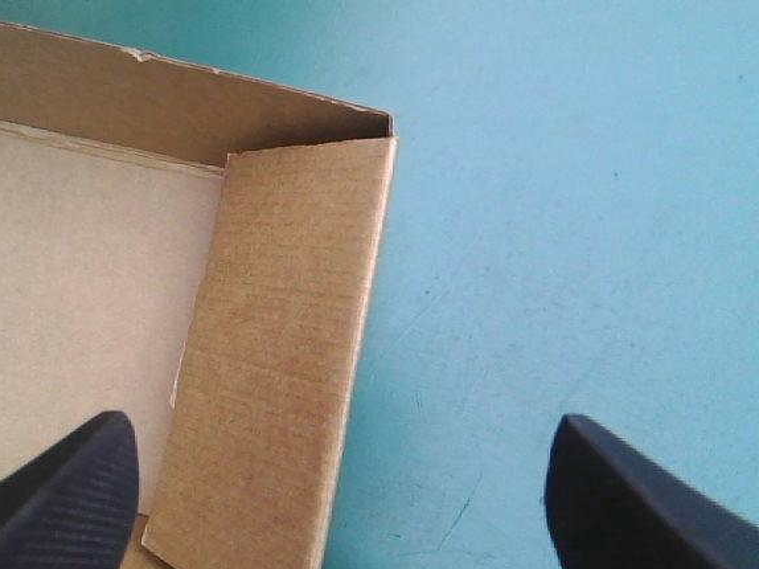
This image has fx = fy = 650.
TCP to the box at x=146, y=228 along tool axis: 9 in
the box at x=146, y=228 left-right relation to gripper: Left
